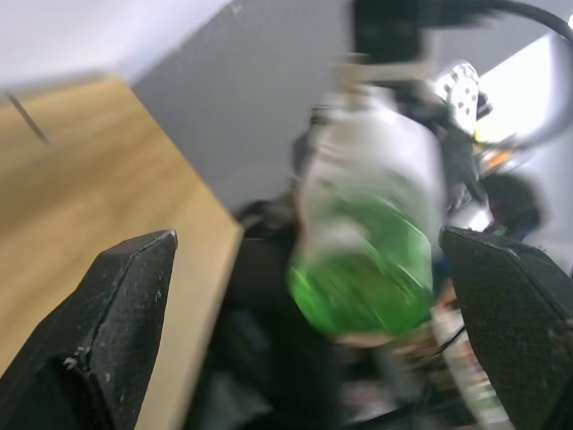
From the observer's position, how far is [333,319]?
108 millimetres

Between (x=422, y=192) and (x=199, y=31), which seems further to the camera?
(x=199, y=31)

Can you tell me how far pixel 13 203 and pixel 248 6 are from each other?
21.06 inches

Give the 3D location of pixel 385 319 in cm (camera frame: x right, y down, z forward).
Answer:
(2.6, 2.7, 10.6)

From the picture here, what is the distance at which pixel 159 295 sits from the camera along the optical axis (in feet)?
0.29

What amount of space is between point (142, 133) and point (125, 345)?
48.8 centimetres

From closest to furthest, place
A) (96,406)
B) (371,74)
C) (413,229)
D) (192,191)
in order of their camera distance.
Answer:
(96,406) → (413,229) → (371,74) → (192,191)

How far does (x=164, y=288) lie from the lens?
9.4cm

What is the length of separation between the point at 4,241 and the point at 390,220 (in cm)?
27.5

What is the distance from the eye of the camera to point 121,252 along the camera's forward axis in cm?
7.6

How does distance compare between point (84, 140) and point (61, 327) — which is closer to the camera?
point (61, 327)

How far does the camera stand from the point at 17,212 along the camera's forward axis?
0.29 m

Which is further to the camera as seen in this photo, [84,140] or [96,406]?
[84,140]

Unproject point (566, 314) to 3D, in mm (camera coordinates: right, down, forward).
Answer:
(44, 15, 63)

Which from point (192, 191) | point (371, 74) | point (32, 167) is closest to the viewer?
point (371, 74)

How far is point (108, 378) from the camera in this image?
6.2cm

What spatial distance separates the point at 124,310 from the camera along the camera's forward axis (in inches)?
2.69

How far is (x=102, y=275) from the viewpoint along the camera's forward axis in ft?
0.23

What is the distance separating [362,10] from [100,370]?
0.646 feet

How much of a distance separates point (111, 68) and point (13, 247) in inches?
15.29

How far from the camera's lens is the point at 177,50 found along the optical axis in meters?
0.72

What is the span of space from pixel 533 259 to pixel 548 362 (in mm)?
20

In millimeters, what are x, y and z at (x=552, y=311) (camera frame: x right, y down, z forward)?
(43, 15, 65)
